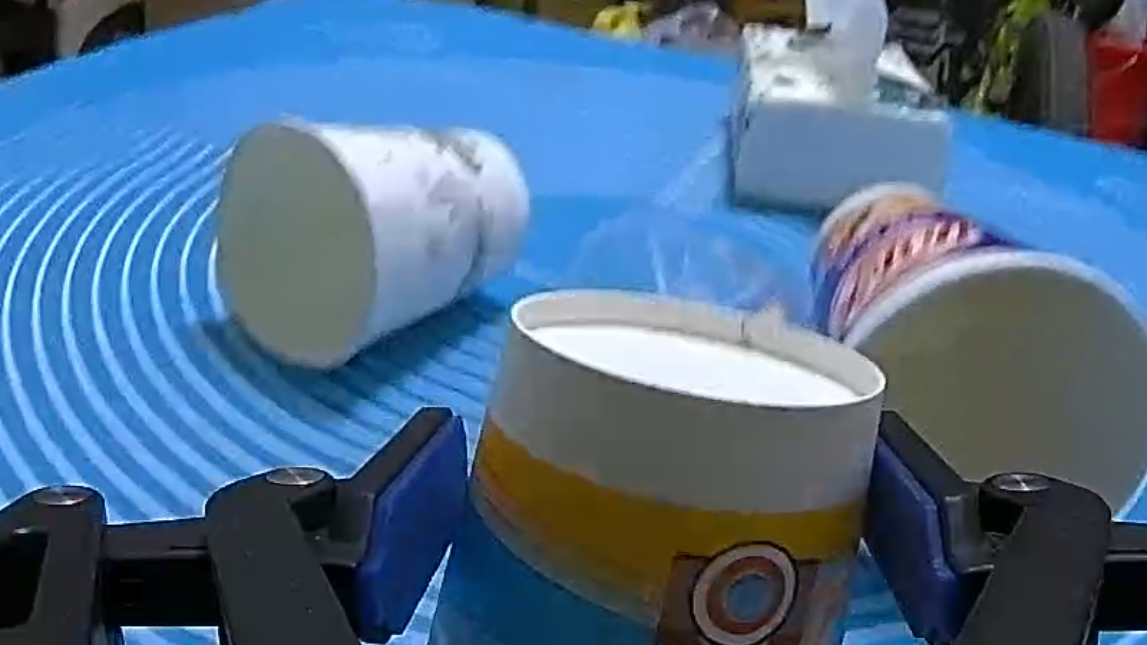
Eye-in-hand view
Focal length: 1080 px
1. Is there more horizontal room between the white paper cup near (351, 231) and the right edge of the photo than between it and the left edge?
Yes.
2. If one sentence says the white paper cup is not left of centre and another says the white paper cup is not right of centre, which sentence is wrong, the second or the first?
The first.
